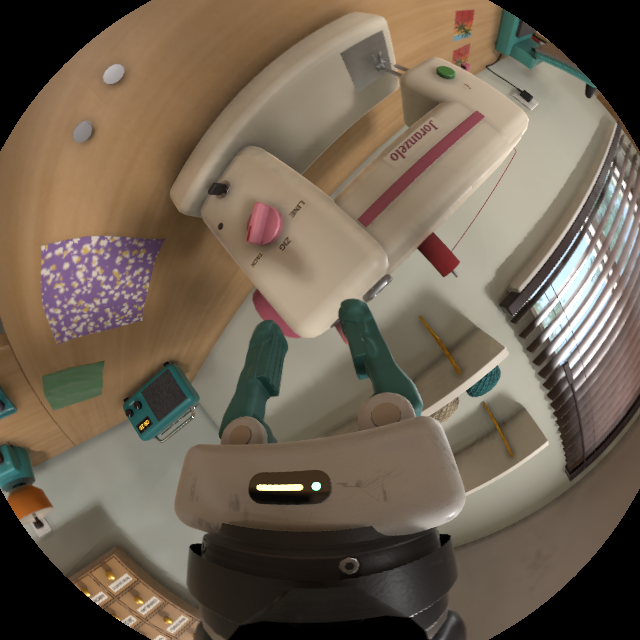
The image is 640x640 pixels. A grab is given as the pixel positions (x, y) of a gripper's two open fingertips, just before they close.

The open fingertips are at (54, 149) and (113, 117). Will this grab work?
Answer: Yes

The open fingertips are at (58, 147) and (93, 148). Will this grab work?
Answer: No

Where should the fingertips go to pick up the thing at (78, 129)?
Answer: [[65, 128], [99, 134]]

